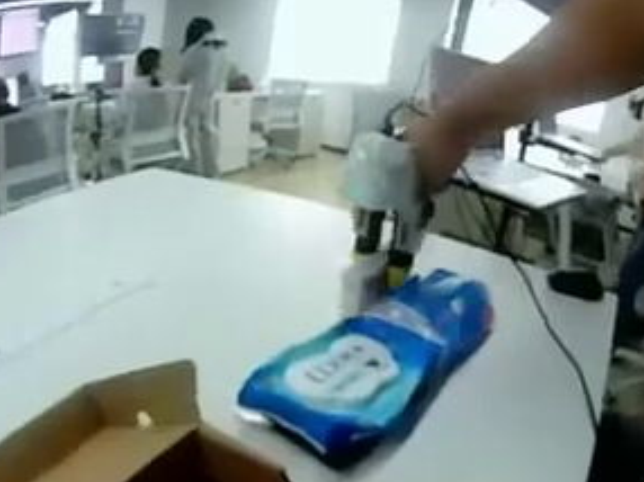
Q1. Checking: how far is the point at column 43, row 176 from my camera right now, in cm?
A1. 225.3 cm.

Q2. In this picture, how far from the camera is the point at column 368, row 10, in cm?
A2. That's 494.1 cm.

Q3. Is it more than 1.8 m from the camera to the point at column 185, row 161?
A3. Yes.

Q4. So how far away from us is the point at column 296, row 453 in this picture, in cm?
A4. The depth is 34.8 cm.

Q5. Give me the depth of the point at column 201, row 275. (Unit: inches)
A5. Depth: 25.5 in.

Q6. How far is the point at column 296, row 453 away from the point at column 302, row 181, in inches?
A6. approx 154.6 in

